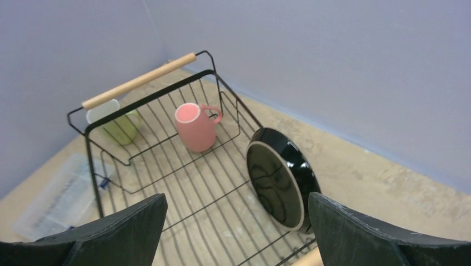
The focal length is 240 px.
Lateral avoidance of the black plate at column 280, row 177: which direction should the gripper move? Left.
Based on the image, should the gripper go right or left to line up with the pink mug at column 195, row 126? Left.
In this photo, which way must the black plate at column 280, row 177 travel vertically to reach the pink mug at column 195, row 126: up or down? Up.
